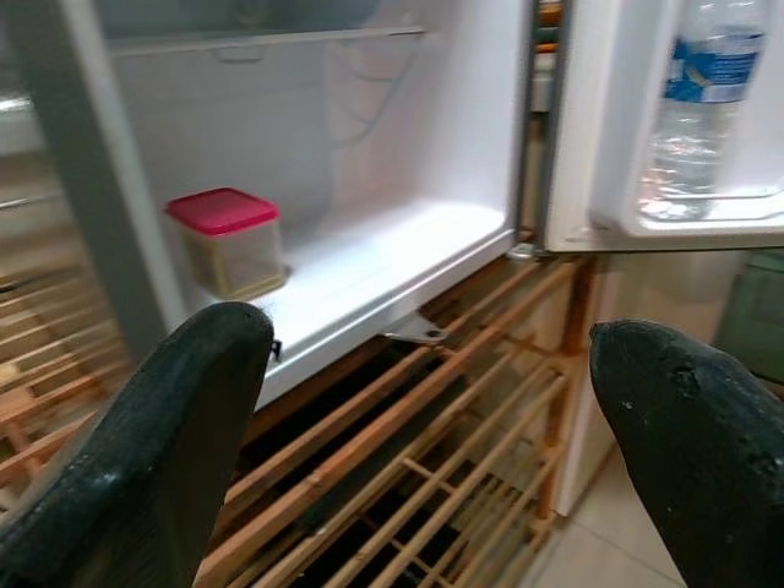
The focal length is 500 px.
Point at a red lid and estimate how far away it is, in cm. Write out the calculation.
Pixel: (224, 210)
Opposite edges: (180, 221), (264, 200)
Span in pixels = √((264 − 180)² + (221 − 200)²) = 87 px
Actual span ≈ 6.6 cm
Depth = focal length × actual span / span in pixels = 500 × 6.6 / 87 = 37.9 cm
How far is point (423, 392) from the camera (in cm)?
38.1
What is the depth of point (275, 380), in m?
0.337
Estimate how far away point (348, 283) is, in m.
0.426
